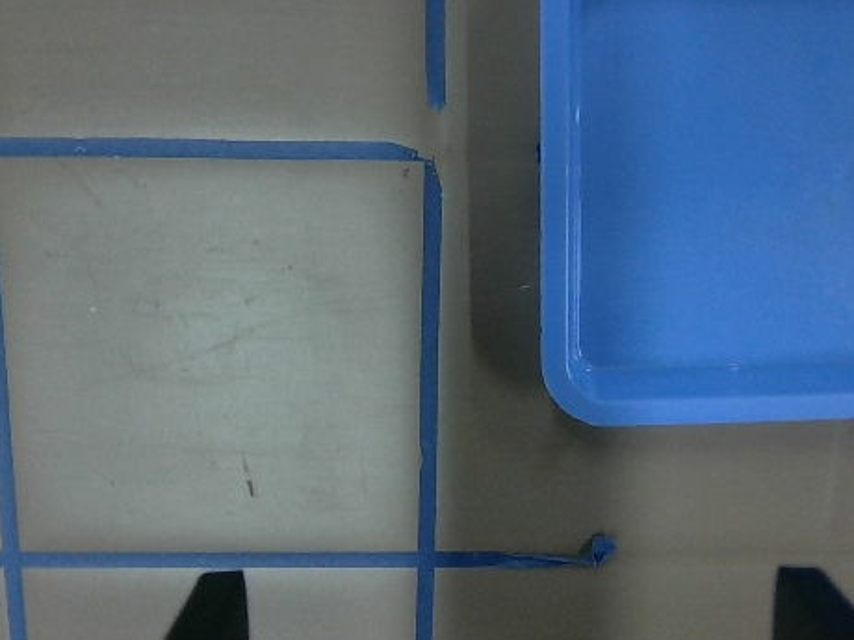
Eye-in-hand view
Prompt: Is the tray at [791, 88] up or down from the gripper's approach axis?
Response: up

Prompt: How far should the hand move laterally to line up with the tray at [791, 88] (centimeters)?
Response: 17.3 centimeters right

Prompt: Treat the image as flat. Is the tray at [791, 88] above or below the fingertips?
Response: above

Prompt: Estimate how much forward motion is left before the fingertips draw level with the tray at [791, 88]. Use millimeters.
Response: approximately 318 millimeters

